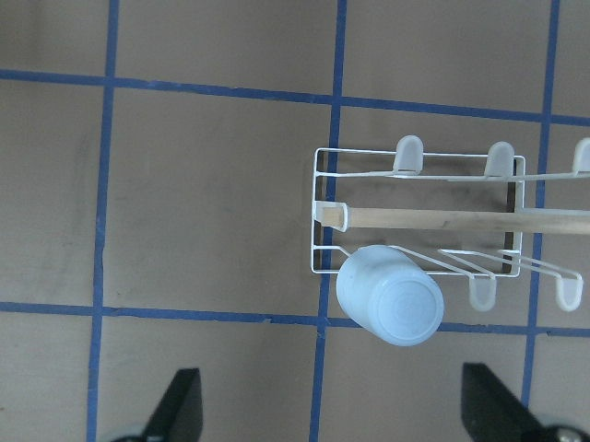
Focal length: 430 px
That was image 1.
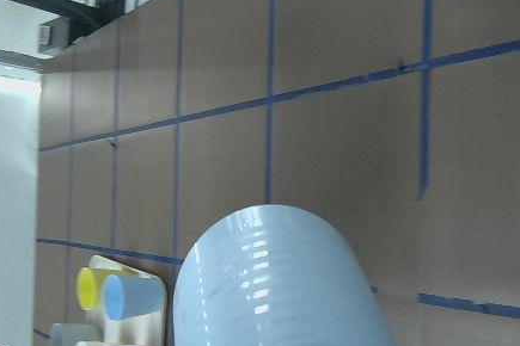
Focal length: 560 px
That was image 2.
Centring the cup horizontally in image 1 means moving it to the left.
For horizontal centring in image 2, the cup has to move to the right.
